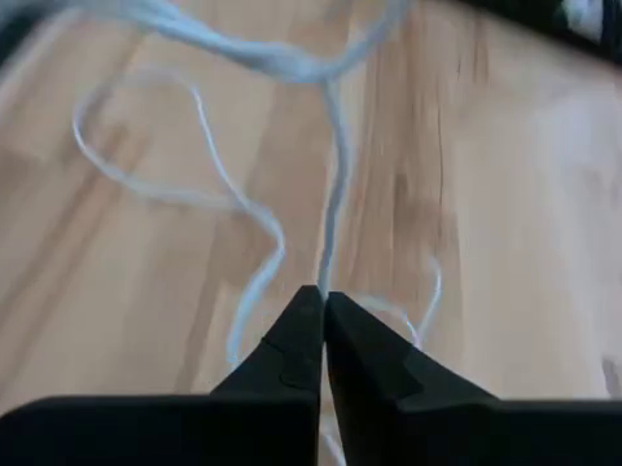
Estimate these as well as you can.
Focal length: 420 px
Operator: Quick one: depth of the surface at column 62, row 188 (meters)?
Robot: The camera is 0.192 meters from the surface at column 62, row 188.
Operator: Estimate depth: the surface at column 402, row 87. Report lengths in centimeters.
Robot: Approximately 31.5 centimeters.
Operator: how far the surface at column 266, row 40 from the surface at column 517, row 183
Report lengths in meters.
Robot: Around 0.203 meters, point to point.
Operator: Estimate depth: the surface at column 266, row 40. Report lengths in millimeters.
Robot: 291 millimeters from the camera.
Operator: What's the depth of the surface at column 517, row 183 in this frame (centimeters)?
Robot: The depth is 30.4 centimeters.
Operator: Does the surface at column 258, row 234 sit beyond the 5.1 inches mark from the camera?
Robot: Yes.
